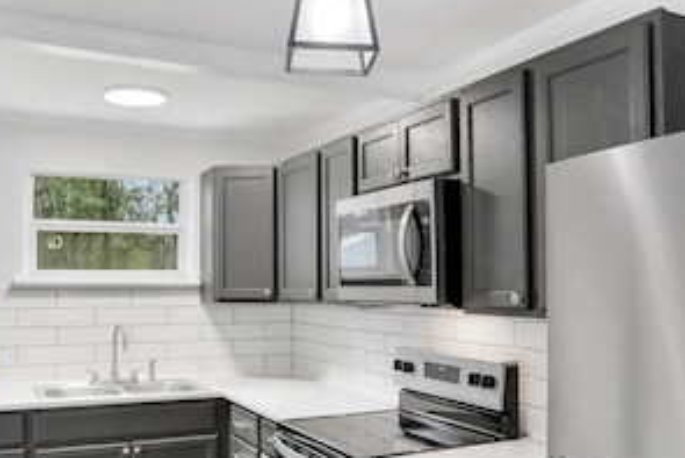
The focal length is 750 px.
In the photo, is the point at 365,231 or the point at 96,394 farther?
the point at 96,394

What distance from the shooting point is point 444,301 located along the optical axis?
102 inches

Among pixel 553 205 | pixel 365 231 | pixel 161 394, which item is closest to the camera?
pixel 553 205

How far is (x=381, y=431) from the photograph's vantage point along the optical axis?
294 centimetres

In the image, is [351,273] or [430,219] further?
[351,273]

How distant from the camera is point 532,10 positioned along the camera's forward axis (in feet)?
8.60

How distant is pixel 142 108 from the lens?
161 inches

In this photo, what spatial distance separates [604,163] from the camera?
4.49ft

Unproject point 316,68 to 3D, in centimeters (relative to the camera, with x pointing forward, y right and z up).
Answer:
(189, -6, 39)

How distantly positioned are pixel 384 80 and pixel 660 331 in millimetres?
2362

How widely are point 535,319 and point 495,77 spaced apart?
2.91 ft

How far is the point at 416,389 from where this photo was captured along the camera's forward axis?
3.12 m

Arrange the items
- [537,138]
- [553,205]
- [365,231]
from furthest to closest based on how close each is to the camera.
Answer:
[365,231] → [537,138] → [553,205]

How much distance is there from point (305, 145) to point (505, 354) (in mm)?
2458

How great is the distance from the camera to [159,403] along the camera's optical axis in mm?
3847

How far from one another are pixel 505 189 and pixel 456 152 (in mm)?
319

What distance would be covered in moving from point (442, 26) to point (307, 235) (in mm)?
1402

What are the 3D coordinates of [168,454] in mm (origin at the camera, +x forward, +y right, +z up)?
(3837, -881, -1157)

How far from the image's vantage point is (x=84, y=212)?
456 centimetres

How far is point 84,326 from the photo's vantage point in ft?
14.5

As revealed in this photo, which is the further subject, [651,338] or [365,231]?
[365,231]

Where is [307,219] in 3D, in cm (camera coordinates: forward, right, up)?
(384, -17, 4)

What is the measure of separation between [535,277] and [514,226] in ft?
0.59
